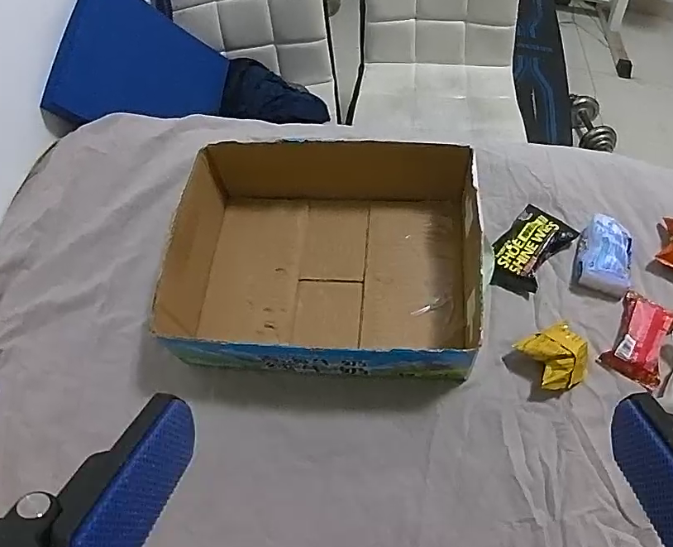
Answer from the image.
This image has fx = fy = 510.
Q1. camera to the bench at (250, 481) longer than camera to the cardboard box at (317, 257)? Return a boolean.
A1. False

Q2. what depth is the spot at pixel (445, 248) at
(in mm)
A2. 609 mm.

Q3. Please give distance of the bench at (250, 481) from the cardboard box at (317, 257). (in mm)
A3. 277 mm.

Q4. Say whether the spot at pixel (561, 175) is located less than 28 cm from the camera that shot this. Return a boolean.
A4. False

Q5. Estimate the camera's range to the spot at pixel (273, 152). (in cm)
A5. 59.6 cm.

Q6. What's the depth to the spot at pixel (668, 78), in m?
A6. 1.708 m.

